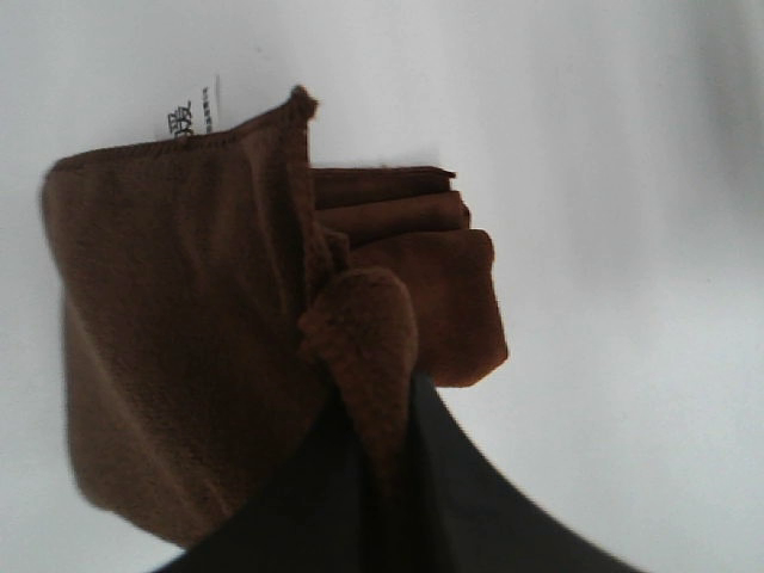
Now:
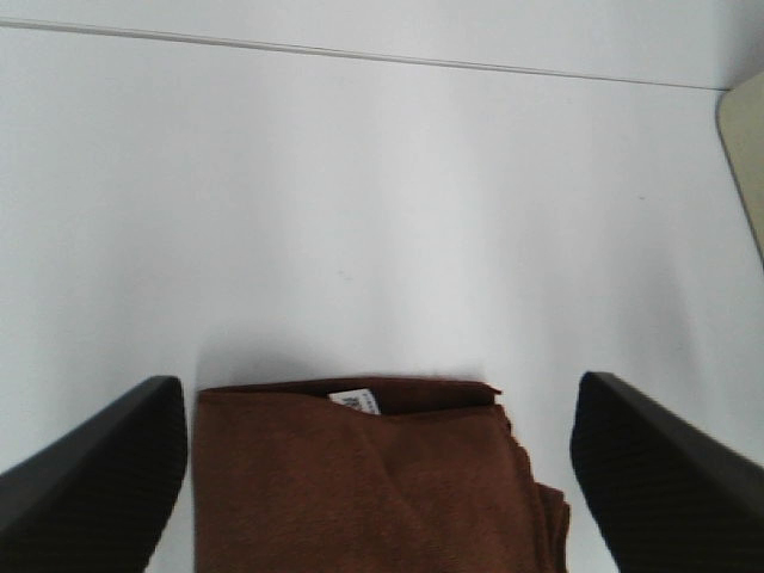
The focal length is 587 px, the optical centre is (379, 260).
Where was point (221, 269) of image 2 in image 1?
[99, 45]
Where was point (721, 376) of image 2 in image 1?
[727, 157]
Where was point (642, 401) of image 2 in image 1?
on the gripper
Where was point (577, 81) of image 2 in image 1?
out of view
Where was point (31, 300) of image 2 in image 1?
out of view
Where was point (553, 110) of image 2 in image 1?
out of view
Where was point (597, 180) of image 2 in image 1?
out of view
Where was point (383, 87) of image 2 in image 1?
out of view
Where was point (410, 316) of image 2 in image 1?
[348, 100]
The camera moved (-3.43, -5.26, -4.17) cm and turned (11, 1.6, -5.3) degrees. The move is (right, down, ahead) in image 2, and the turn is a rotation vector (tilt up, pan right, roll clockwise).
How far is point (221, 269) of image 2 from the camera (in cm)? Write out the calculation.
In image 1: (99, 45)
Lens distortion: small
Corrected for the turn = (99, 45) rotated by (-11, -1.6, 5.3) degrees = (109, 140)
Disparity in y = 140 - 269 = -129 px
Pixels from centre = 140 - 260 = -120 px
Depth = (focal length × move down - pixels from centre × move ahead) / disparity = (587 × (-5.26) - (-120) × (-4.17)) / (-129) = (-3087.62 - 500.4) / (-129) = -3588.02 / (-129) = 27.8 cm
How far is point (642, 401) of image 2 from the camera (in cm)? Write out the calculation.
In image 1: it moves with the camera, so can't triangulate
Estimated depth ≈ 10.3 cm
